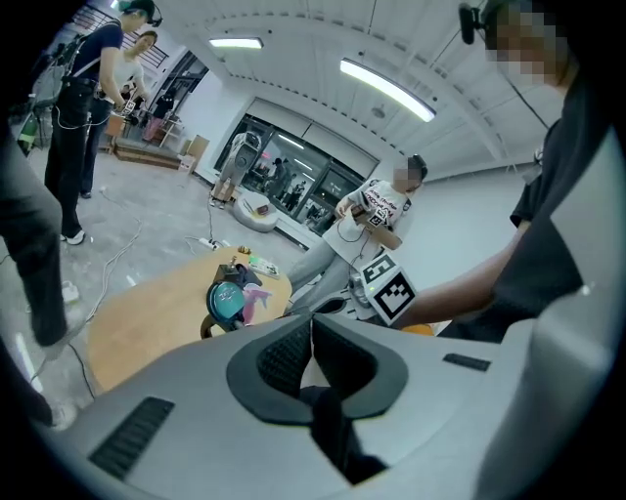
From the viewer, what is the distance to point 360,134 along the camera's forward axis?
251.5 centimetres

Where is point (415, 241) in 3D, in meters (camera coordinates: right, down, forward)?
(1.678, -0.087, 2.131)

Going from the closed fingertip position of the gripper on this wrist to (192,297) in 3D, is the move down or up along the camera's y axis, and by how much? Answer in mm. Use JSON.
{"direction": "down", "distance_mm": 131}

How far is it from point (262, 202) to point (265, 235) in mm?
716

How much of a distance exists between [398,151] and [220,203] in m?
3.621

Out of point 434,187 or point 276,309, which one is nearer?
point 276,309

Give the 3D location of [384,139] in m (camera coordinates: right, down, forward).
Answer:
(1.460, -2.184, 2.412)

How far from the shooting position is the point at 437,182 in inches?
82.71

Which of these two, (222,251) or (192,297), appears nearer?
(192,297)

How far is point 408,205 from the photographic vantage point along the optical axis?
32.21 inches

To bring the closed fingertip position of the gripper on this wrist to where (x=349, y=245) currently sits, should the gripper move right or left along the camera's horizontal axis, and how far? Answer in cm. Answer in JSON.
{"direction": "right", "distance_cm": 24.1}

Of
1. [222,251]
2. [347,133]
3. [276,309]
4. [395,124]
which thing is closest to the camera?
[276,309]

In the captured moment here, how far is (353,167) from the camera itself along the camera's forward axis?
2.894 meters

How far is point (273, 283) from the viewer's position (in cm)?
82.7

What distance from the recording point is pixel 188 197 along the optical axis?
6.074 feet

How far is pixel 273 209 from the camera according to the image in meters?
2.959

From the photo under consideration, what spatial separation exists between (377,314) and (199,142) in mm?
4313

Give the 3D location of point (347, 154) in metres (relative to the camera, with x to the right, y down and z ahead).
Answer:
(0.753, -1.981, 2.816)

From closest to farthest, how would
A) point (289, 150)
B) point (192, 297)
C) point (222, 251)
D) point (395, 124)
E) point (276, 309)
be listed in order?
1. point (192, 297)
2. point (276, 309)
3. point (222, 251)
4. point (395, 124)
5. point (289, 150)

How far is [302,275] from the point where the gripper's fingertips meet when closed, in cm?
101.6

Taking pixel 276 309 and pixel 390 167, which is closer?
pixel 276 309

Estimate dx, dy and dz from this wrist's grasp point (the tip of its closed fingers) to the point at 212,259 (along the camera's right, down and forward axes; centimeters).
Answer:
(-51.9, 1.0, 56.3)

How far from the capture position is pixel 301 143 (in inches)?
112.93

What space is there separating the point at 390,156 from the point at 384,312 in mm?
3453

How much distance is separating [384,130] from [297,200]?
90.62 inches

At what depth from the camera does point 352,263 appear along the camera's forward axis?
0.973 meters

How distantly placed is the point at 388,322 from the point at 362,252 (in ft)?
2.661
